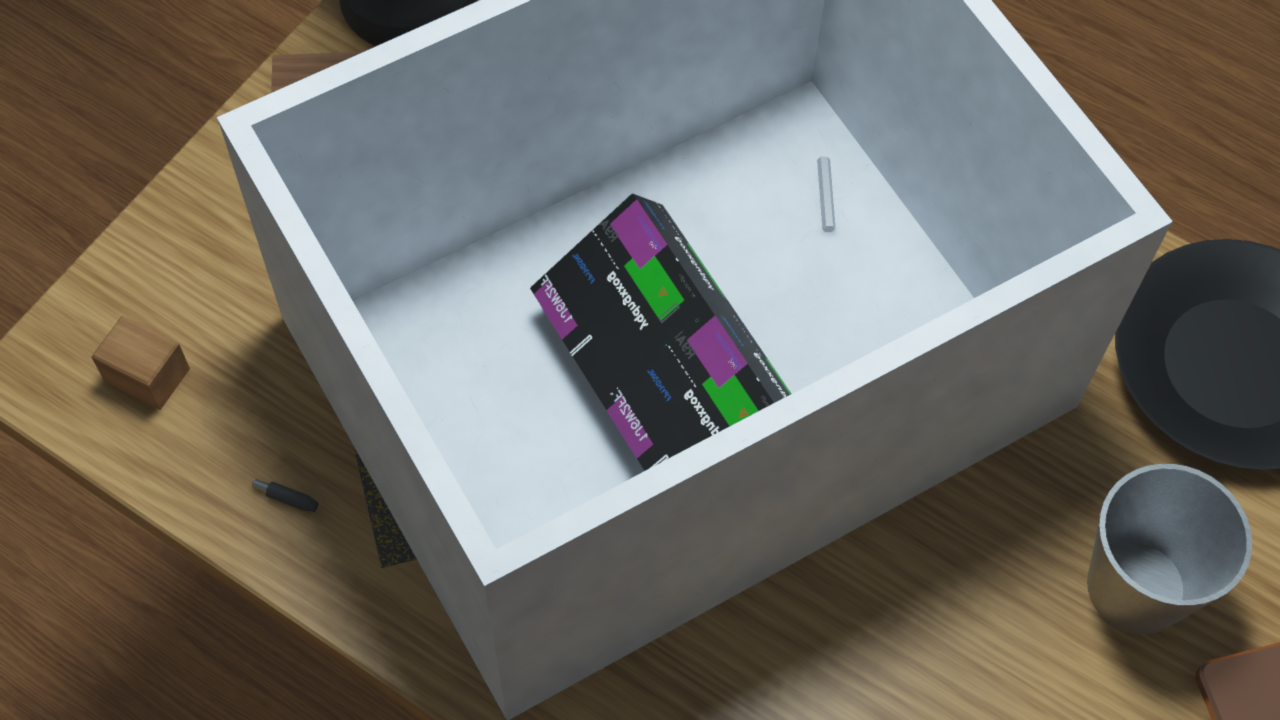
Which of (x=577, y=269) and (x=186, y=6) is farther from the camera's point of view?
(x=186, y=6)

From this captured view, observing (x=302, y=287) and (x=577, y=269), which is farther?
(x=577, y=269)

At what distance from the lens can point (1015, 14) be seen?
2155mm

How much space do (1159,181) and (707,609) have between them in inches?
45.17

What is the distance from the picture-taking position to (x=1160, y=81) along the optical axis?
83.27 inches

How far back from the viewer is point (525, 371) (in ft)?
3.82

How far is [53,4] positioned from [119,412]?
1139 millimetres

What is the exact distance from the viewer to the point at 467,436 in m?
1.14

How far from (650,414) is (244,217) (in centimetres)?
31.1

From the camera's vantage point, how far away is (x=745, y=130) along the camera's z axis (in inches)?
49.10

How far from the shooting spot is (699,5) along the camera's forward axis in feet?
3.67

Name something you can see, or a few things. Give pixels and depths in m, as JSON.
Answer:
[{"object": "box", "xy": [655, 333], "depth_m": 1.107}, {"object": "plug", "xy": [286, 495], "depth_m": 1.116}]

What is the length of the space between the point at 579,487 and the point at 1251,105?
1.26 metres

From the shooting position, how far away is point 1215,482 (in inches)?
41.18

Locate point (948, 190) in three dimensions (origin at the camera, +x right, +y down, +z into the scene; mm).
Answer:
(190, -104, 1154)

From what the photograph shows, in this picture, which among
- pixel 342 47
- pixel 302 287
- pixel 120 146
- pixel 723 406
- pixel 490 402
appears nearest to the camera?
pixel 302 287

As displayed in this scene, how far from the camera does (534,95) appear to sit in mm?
1102

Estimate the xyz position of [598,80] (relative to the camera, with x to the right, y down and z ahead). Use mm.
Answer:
(-25, -168, 1126)
